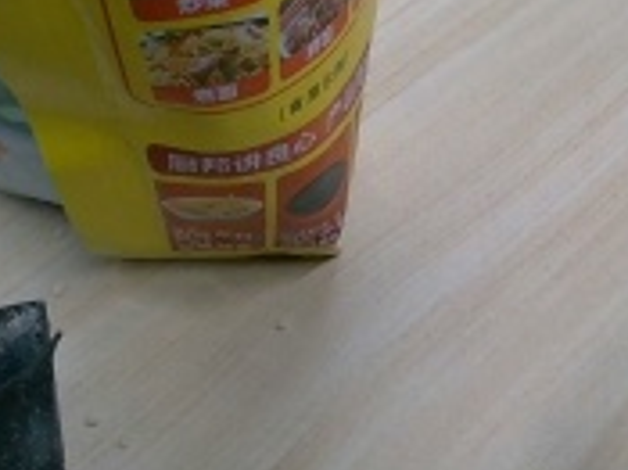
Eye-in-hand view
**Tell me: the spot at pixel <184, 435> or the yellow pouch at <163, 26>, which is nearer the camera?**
the yellow pouch at <163, 26>

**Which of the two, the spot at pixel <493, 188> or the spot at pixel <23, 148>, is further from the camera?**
the spot at pixel <493, 188>

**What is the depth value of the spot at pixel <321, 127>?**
0.117 m

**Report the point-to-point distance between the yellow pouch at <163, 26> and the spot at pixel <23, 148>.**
0.046 m

